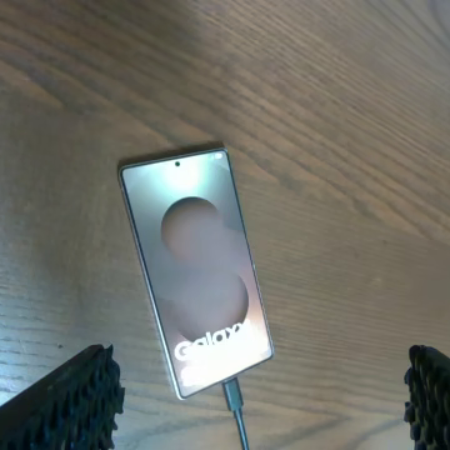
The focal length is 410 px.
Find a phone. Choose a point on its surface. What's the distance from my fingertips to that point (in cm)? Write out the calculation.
Where the fingertips would meet: pixel (267, 369), depth ≈ 9.5 cm
Phone: pixel (180, 191), depth ≈ 27.4 cm
Forward = object depth - fingertip depth = 27.4 - 9.5 = 17.9 cm
Right of the fingertips ≈ -6.0 cm
Down from the fingertips ≈ -5.7 cm
Straight-line distance = √(forward² + right² + down²) = √(17.9² + (-6.0)² + (-5.7)²) = 19.7 cm
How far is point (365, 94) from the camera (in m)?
0.375
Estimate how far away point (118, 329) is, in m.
0.262
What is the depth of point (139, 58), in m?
0.270
